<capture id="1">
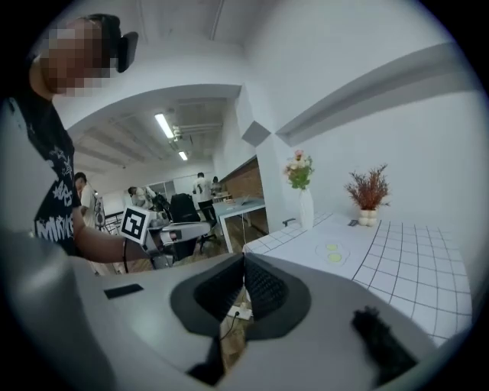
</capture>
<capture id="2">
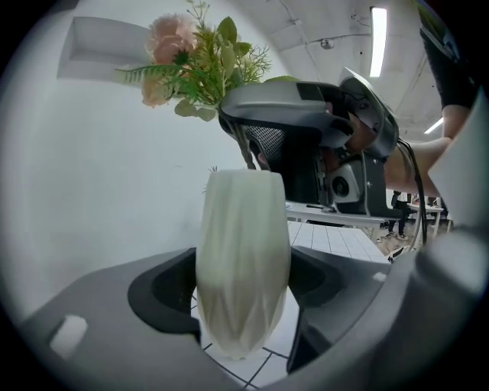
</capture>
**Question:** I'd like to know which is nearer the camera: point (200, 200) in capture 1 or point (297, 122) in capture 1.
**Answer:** point (297, 122) in capture 1

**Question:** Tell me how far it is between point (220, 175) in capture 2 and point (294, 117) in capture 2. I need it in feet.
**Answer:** 0.2

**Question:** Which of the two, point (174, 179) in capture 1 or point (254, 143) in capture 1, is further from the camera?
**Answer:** point (174, 179) in capture 1

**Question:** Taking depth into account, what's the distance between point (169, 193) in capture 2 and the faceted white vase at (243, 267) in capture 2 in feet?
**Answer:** 1.4

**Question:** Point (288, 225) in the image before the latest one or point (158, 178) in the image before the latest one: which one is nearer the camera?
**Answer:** point (288, 225) in the image before the latest one

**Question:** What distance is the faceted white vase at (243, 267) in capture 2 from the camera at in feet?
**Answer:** 0.2

